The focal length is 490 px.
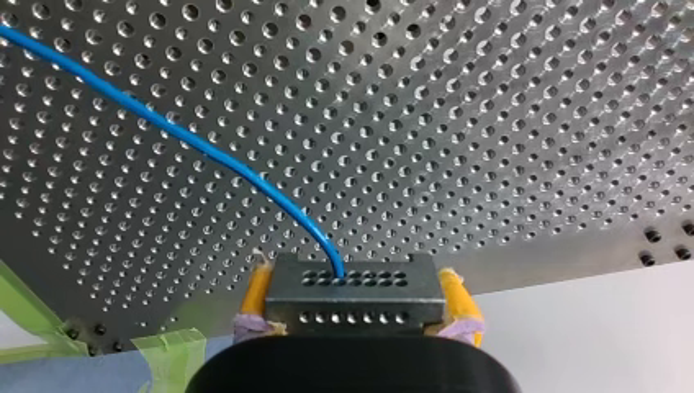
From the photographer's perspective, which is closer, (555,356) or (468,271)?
(468,271)

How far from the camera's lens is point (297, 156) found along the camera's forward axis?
13.78 inches

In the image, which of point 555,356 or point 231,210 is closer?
point 231,210

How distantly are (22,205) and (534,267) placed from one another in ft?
1.361

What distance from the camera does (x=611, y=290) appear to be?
58.9 cm

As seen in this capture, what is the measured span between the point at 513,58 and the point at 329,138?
126 millimetres

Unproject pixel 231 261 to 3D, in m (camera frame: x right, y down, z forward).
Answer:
(-0.099, 0.043, 0.415)

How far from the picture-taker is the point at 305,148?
0.341m

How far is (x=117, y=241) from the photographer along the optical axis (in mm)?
397

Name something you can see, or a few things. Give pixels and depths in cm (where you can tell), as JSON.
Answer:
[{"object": "blue cable", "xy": [203, 151]}, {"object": "perforated table", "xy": [506, 123], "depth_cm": 33.2}]

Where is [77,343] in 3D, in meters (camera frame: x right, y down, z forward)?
(-0.266, 0.130, 0.486)

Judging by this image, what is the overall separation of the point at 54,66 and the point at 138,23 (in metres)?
0.063

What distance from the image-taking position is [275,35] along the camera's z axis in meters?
0.288

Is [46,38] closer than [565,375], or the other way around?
[46,38]

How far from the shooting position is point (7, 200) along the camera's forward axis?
0.365 meters

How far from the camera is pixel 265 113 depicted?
0.322m

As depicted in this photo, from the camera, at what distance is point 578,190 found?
0.374 meters

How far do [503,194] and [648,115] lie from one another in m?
0.107
